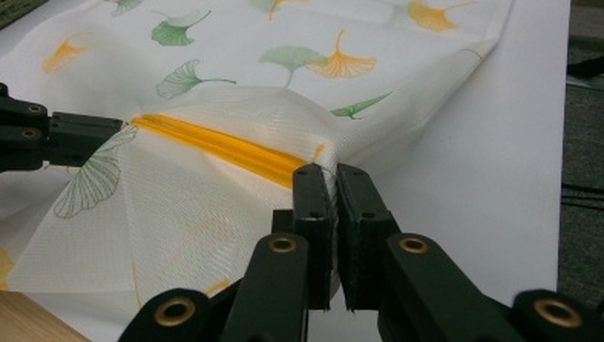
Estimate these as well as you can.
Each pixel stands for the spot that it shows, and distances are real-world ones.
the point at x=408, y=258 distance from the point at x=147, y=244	0.092 m.
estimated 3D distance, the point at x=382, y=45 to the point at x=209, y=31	0.150 m.
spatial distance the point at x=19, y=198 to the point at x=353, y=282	0.222 m.
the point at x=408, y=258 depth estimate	0.066 m.
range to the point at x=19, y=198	0.200 m.
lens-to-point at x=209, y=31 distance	0.290 m.
